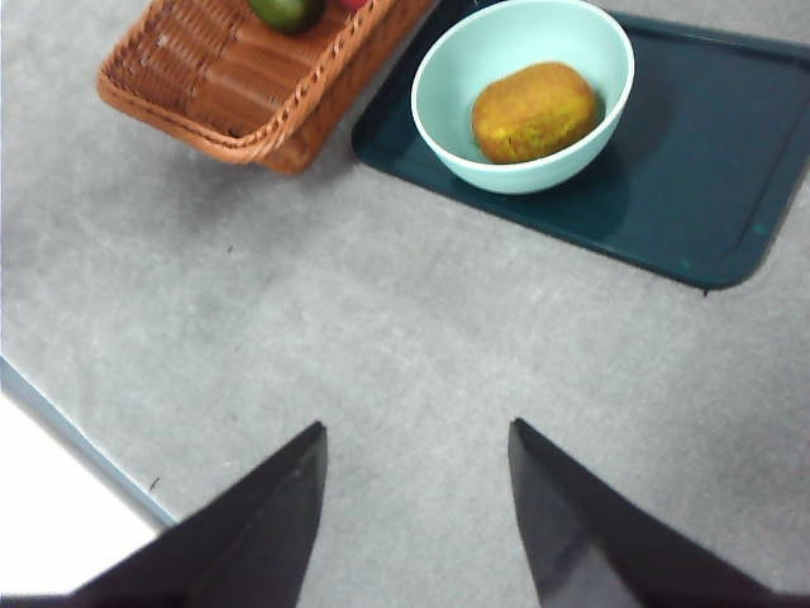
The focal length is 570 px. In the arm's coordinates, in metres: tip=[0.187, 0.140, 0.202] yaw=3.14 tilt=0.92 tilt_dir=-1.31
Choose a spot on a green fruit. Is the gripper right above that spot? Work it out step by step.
Green fruit: at (282, 19)
Going straight down, the gripper lands at: (536, 538)
Gap right in the picture ≈ -0.143 m
Gap up in the picture ≈ 0.354 m
Picture right, in the arm's axes = (cos(yaw), sin(yaw)) = (cos(3.14), sin(3.14)) = (-1.000, 0.002)
Picture up, in the arm's axes = (-sin(yaw), cos(yaw)) = (-0.002, -1.000)
Move = gap right × picture right + gap up × picture up = -0.143 × (-1.000, 0.002) + 0.354 × (-0.002, -1.000) = (0.142, -0.354) m
New position = tip + move = (0.187, 0.140) + (0.142, -0.354) = (0.329, -0.214) m
Length of the move = √(0.142² + (-0.354)²) = 0.381 m
Lined up (within 0.02 m)? 0.381 ≥ 0.02, so no
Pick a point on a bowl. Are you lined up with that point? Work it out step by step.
Bowl: at (513, 34)
Going straight down, the gripper lands at: (536, 538)
Gap right in the picture ≈ 0.022 m, after correcting for the viewing angle (in raw pixels, the point is left of the landing spot)
Gap up in the picture ≈ 0.276 m
Picture right, in the arm's axes = (cos(yaw), sin(yaw)) = (cos(3.14), sin(3.14)) = (-1.000, 0.002)
Picture up, in the arm's axes = (-sin(yaw), cos(yaw)) = (-0.002, -1.000)
Move = gap right × picture right + gap up × picture up = 0.022 × (-1.000, 0.002) + 0.276 × (-0.002, -1.000) = (-0.023, -0.276) m
New position = tip + move = (0.187, 0.140) + (-0.023, -0.276) = (0.164, -0.136) m
Length of the move = √((-0.023)² + (-0.276)²) = 0.277 m
Lined up (within 0.02 m)? 0.277 ≥ 0.02, so no
